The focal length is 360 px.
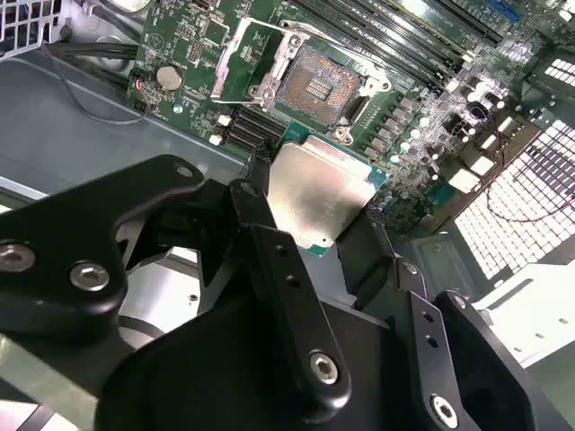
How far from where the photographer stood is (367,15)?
10.30 inches

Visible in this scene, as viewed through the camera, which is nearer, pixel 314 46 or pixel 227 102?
pixel 314 46

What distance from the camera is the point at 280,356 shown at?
65 mm

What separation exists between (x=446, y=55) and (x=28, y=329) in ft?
1.015

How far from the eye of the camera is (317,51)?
0.277 metres

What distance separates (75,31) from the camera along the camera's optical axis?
11.52 inches

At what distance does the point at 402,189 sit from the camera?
1.153 feet

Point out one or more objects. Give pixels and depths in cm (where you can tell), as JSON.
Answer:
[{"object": "cpu cover", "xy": [225, 59]}, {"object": "green circuit board", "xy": [189, 40], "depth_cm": 27.9}]

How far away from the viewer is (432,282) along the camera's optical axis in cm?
28.4

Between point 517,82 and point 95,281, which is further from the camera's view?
point 517,82

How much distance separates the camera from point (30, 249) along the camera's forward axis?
0.063 metres

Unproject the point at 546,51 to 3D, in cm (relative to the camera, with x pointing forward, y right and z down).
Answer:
(27.2, 20.2, -12.6)

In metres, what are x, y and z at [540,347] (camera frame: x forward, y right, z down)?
(0.525, 0.380, 0.200)

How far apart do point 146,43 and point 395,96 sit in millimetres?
207

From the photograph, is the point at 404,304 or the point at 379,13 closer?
the point at 404,304

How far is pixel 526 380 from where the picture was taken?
8.8 centimetres

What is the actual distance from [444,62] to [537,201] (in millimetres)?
126

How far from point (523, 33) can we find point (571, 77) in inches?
2.03
